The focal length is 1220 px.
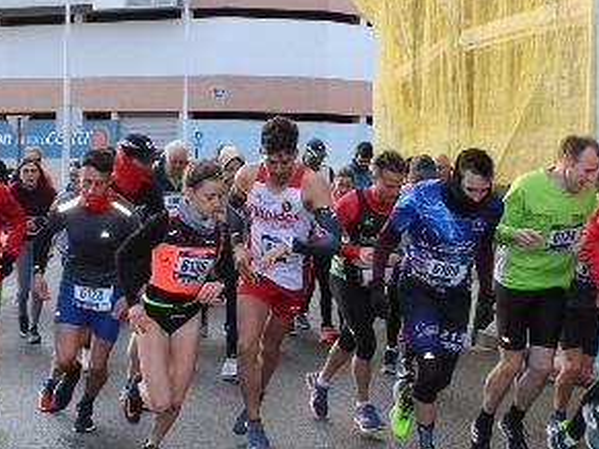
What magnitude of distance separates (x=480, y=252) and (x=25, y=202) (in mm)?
6283

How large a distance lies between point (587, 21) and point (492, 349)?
3.51 meters

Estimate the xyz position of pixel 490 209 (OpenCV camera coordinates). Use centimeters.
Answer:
(106, -9, 680)

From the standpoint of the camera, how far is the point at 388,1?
859 inches

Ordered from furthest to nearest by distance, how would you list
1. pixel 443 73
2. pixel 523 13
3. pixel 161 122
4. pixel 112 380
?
pixel 161 122, pixel 443 73, pixel 523 13, pixel 112 380

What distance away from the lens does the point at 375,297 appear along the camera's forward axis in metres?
6.87

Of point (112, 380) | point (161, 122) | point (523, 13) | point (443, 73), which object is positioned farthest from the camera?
point (161, 122)

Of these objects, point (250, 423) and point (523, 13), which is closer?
point (250, 423)

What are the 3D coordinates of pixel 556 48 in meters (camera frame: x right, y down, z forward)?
(2.82, -1.93, 13.39)

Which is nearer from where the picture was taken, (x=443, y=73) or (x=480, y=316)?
(x=480, y=316)

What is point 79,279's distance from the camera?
795 cm

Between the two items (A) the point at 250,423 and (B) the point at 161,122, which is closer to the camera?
(A) the point at 250,423

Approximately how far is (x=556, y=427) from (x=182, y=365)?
6.83 ft

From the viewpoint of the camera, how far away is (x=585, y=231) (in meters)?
6.50

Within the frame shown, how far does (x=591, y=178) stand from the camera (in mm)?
7099

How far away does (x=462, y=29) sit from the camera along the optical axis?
1707 cm

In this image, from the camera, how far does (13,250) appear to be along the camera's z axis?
8.16 m

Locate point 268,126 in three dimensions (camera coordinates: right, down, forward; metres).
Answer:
(-0.18, -0.56, 7.00)

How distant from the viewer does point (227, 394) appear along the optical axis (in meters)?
9.26

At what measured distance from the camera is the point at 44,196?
39.3ft

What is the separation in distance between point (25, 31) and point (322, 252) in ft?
157

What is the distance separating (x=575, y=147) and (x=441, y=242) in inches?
37.7

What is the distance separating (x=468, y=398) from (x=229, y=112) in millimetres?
41075
